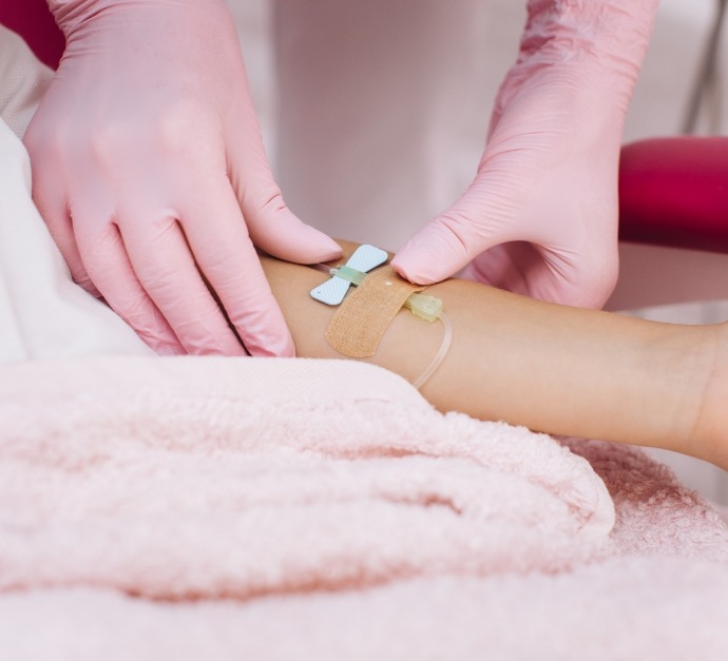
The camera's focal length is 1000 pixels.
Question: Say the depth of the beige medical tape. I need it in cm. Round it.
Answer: 43

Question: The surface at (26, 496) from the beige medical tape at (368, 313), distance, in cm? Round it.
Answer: 16

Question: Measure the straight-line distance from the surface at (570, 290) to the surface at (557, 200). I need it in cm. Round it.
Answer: 5

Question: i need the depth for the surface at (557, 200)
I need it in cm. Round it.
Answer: 50

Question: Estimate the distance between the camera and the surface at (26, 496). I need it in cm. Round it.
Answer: 34

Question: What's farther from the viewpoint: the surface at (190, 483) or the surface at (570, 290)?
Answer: surface at (570, 290)

